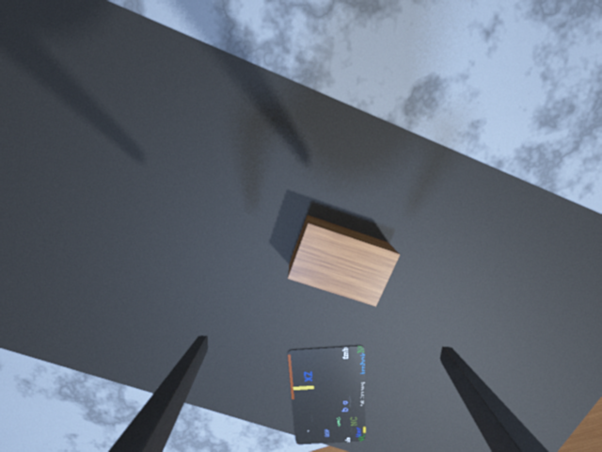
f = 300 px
Judging by eye, the spot at pixel [407, 216] is 18.7 centimetres from the camera.
Judging by eye, the block seen at [341, 261] is 17.2 centimetres from the camera.
Judging by eye, the spot at pixel [286, 446] is 23.6 centimetres from the camera.
Judging by eye, the card seen at [328, 394] is 22.1 centimetres from the camera.
Judging by eye, the spot at pixel [183, 36] is 15.9 centimetres from the camera.
Judging by eye, the spot at pixel [224, 304] is 20.2 centimetres from the camera.
Measured point to point, the card seen at [328, 394] and the spot at pixel [584, 436] are 179.7 centimetres apart.
